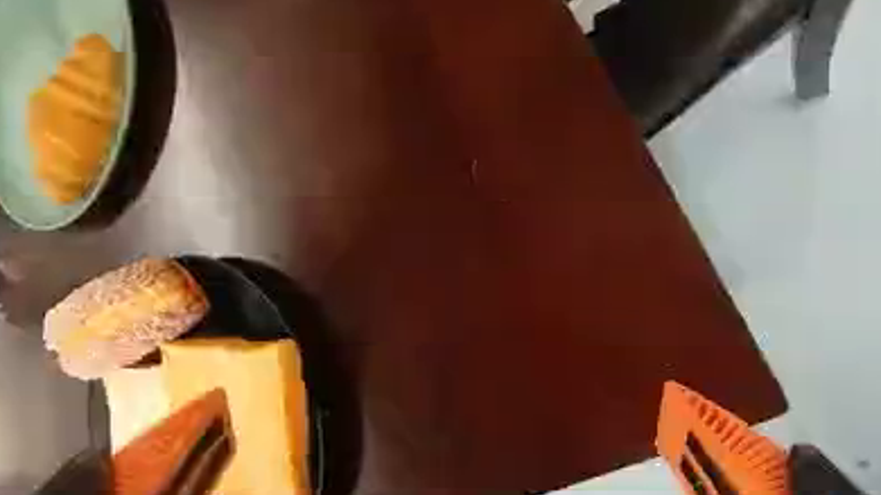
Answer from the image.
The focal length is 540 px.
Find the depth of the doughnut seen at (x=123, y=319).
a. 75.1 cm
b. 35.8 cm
b. 35.8 cm
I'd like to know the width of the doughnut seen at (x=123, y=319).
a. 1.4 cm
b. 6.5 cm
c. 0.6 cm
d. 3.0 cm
b. 6.5 cm
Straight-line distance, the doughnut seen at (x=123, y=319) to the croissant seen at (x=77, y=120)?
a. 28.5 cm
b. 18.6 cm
b. 18.6 cm
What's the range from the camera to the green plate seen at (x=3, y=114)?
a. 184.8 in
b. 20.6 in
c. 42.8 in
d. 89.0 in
b. 20.6 in
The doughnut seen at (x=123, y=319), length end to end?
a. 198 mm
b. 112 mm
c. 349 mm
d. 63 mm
b. 112 mm
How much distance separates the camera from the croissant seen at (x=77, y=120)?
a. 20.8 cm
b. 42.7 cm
b. 42.7 cm
